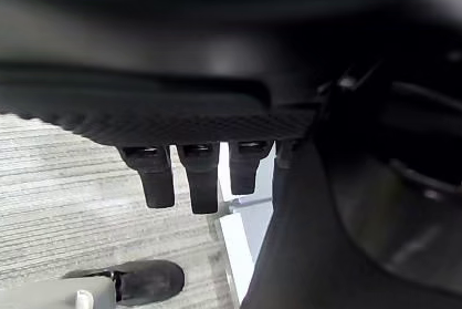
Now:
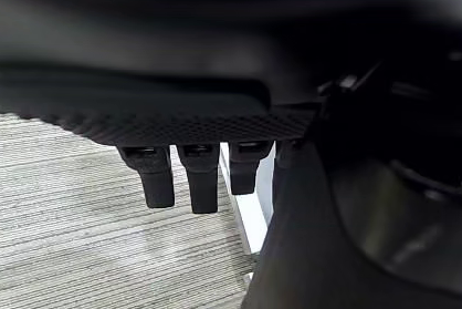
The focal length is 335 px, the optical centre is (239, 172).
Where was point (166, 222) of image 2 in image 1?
hidden
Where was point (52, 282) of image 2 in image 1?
[25, 218]
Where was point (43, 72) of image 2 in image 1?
on the gripper
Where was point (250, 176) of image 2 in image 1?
on the gripper
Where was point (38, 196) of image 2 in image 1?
[12, 132]
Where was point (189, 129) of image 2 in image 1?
on the gripper
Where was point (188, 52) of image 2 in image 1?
on the gripper
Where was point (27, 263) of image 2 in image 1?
out of view
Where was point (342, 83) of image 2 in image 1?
on the gripper
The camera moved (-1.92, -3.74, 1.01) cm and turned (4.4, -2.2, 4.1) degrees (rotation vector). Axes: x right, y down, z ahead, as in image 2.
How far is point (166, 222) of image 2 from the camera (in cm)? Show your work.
Match in image 1: hidden, so can't triangulate
Estimated depth ≈ 64.2 cm
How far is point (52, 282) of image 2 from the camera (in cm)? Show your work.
Match in image 1: (25, 218)
Lens distortion: small
With the camera's turn undone = (25, 218) rotated by (-4.4, 2.2, -4.1) degrees = (44, 258)
Parallax in y = 258 - 282 = -24 px
Pixels from centre = 258 - 172 = 86 px
Depth = (focal length · move down - pixels from centre · move ahead) / parallax = (335 · (-3.74) - 86 · 1.01) / (-24) = (-1252.9 - 86.86) / (-24) = -1339.76 / (-24) = 55.8 cm
